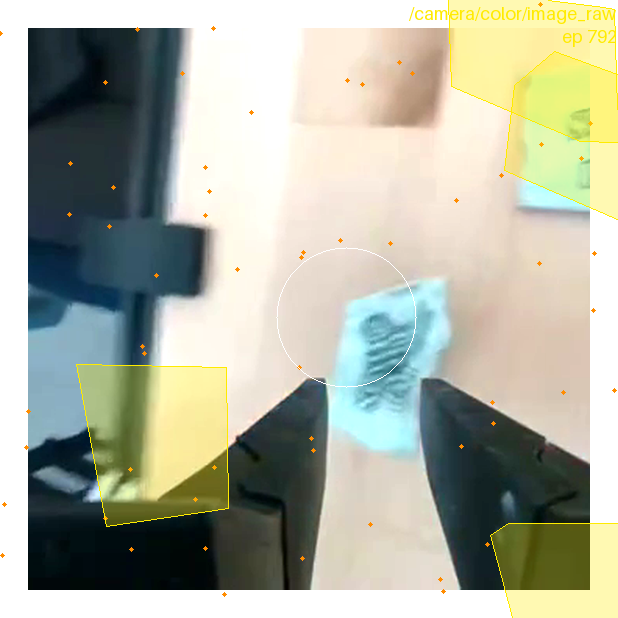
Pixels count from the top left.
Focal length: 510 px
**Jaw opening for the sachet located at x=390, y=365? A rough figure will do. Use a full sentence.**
Measured across, the sachet located at x=390, y=365 comes to 29 millimeters.

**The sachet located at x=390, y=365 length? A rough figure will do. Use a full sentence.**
Measured end to end, the sachet located at x=390, y=365 is approximately 50 millimeters.

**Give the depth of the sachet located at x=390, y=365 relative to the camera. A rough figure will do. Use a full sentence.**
The camera is separated from the sachet located at x=390, y=365 by 148 millimeters.

